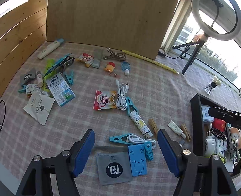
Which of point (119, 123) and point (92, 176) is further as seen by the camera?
point (119, 123)

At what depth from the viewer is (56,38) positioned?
1.279ft

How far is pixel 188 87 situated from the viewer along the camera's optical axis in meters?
0.374

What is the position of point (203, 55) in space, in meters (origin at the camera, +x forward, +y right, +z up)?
(0.470, 0.488, 0.260)

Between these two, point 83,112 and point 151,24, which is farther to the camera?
point 151,24

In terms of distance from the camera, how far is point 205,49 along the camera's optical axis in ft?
1.422

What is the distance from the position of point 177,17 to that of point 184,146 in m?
0.501

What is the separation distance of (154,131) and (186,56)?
1.612 feet

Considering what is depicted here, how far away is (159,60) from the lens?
1.398 ft

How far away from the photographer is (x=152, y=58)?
415 mm

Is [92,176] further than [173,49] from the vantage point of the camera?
No

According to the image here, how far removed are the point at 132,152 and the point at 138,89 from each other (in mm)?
180

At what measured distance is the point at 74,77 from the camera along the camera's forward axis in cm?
30.7

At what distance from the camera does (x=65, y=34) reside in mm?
376

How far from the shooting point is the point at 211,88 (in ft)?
1.189

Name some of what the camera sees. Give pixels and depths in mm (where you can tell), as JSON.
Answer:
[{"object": "blue phone stand", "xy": [138, 160], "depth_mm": 205}, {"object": "Coffee-mate sachet", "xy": [104, 100], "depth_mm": 274}, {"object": "patterned tube", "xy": [140, 123], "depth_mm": 254}, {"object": "white cable", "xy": [122, 95]}, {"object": "teal clip", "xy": [123, 141], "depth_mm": 223}]

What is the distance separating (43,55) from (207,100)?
640 mm

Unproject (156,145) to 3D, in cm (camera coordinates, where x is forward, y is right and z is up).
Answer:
(24.0, 8.8, -11.7)
